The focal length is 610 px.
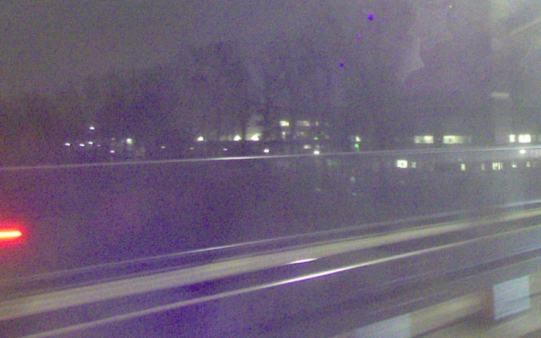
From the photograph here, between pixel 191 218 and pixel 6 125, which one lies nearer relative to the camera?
pixel 6 125

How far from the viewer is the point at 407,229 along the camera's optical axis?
61998 millimetres

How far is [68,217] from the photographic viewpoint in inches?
3007

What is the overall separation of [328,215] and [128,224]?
2351 cm

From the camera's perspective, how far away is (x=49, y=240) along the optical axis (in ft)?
201

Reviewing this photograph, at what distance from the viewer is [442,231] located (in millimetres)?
60541

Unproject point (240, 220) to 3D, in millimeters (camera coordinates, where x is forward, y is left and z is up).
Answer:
(69087, 3259, -5412)

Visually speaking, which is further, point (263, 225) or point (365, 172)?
point (263, 225)

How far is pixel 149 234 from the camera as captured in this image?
6219 centimetres

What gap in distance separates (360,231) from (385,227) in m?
5.75

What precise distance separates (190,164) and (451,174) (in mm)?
3877

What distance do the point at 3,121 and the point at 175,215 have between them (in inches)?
2803

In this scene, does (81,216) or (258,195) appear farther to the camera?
(81,216)

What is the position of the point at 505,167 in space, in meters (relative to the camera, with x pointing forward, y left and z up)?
(9.23, -3.65, 0.02)

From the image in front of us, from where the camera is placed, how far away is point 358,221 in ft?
229

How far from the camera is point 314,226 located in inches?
2468

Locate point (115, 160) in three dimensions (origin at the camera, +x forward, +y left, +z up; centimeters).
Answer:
(531, 132, 8)

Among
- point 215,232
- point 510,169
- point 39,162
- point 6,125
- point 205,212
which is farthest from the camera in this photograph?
point 205,212

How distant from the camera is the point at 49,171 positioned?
16.0 ft

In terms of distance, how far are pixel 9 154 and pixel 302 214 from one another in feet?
227

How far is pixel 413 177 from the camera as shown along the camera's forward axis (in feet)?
25.0

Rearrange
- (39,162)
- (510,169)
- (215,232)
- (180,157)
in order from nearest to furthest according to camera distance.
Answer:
(39,162)
(180,157)
(510,169)
(215,232)

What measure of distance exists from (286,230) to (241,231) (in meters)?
4.65
